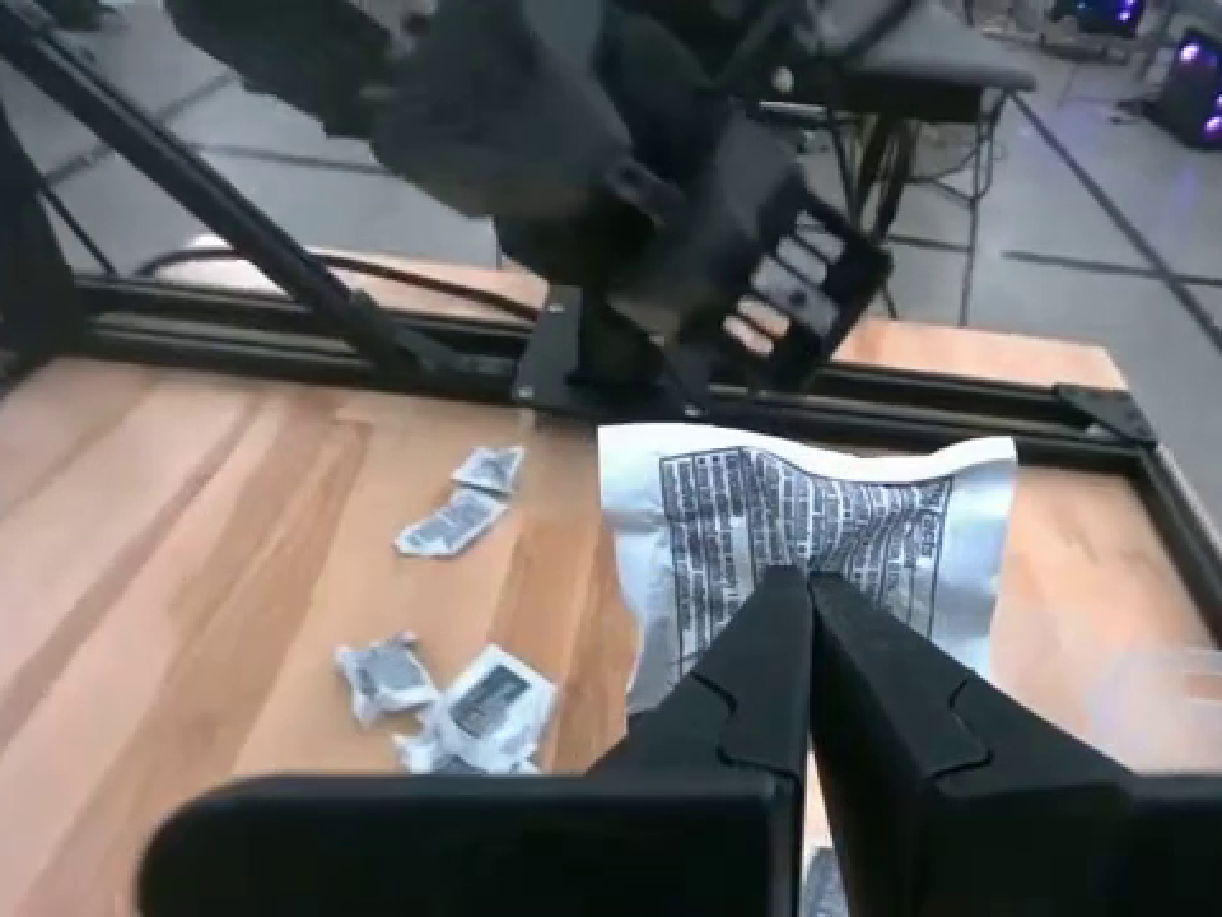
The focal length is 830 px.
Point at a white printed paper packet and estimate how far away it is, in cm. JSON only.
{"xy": [729, 500], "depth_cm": 11.5}
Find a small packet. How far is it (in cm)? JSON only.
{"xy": [383, 671], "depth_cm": 37.8}
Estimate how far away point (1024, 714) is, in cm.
6.8
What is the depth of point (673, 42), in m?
0.25
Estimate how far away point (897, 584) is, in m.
0.12
